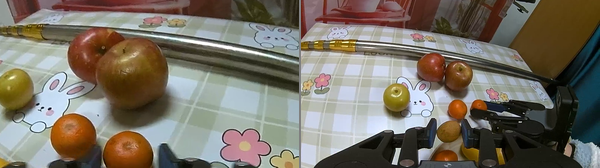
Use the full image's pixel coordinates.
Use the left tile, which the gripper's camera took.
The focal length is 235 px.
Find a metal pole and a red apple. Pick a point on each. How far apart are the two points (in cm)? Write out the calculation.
Metal pole: pixel (249, 61), depth ≈ 21.4 cm
Red apple: pixel (91, 54), depth ≈ 22.9 cm
Gap in the image plane ≈ 16.0 cm
Depth gap = 22.9 − 21.4 = 1.5 cm
Total distance = √(gap in the image plane² + depth gap²) = √(16.0² + 1.5²) = 16.1 cm
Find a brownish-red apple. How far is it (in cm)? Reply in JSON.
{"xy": [133, 73], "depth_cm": 18.9}
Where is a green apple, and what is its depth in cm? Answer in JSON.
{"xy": [13, 88], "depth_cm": 23.0}
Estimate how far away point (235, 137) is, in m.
0.17
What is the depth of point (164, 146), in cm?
13.2
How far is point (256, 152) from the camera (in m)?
0.16
